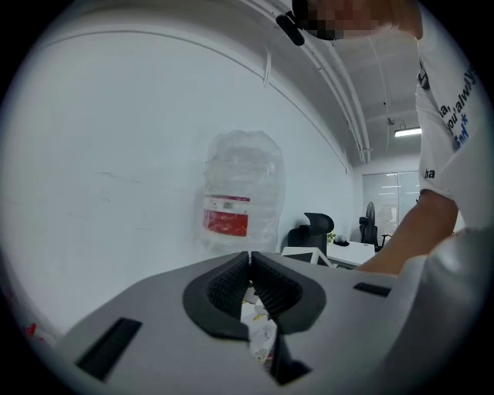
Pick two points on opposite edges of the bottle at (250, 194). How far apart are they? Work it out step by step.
Actual span ≈ 23.2 cm
Opposite edges: (202, 188), (284, 199)
Span in the image = √((284 - 202)² + (199 - 188)²) = 83 px
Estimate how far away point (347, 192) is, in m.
1.963
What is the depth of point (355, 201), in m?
2.628
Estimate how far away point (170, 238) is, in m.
0.357
